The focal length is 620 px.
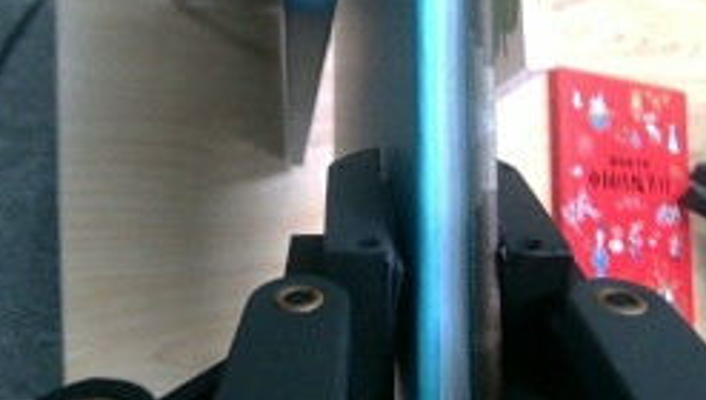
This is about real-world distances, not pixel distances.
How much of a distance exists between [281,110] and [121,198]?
109mm

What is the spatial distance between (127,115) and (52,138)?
649 millimetres

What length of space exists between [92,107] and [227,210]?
0.305 feet

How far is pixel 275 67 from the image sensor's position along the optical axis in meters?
0.388

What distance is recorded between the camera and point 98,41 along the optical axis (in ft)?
1.104

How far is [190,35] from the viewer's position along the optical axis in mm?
362

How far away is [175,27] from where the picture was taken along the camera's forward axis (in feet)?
1.175

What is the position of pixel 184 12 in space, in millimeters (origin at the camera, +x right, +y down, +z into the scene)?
(-98, -109, 361)

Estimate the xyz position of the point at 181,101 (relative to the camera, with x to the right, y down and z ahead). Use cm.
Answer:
(-9.9, -5.7, 35.8)

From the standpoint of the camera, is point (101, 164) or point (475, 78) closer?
point (475, 78)

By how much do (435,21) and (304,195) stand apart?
317 millimetres

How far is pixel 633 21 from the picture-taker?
57.2 cm

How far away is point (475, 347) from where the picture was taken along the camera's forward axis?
0.075 meters

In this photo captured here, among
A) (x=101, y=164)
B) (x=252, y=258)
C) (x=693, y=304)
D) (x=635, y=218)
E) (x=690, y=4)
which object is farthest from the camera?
(x=690, y=4)

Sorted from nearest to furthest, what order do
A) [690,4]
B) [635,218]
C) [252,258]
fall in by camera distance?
[252,258], [635,218], [690,4]

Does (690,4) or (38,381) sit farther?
(38,381)

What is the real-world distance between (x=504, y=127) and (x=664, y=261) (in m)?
0.212

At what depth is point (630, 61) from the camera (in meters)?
0.566

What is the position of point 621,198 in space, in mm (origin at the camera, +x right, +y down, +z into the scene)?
(232, -1, 532)

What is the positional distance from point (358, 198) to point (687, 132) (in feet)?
1.947

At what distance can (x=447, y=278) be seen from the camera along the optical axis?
0.076 meters

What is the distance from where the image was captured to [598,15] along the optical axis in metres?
0.548

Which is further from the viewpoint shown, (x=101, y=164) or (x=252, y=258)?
(x=252, y=258)
